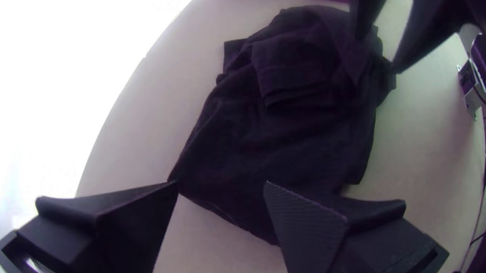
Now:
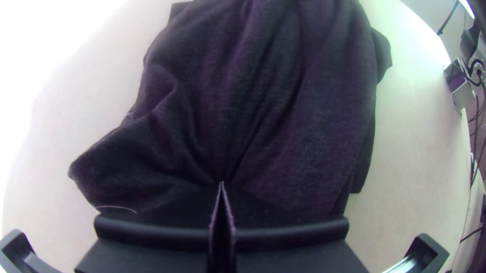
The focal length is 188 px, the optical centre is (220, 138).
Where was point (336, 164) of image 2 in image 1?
[332, 170]
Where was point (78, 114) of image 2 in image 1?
[165, 139]
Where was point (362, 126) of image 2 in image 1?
[353, 145]
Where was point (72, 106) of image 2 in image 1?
[159, 132]
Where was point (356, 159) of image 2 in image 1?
[347, 166]
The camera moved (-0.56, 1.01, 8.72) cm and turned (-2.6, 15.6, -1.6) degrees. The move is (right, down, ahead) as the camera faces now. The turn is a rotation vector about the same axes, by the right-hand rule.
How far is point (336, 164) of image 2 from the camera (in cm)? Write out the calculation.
In image 1: (332, 170)
Lens distortion: too large to triangulate
Depth by eye: about 9.3 cm
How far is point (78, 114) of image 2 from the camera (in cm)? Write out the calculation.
In image 1: (165, 139)
Lens distortion: too large to triangulate
Depth by eye: about 14.6 cm
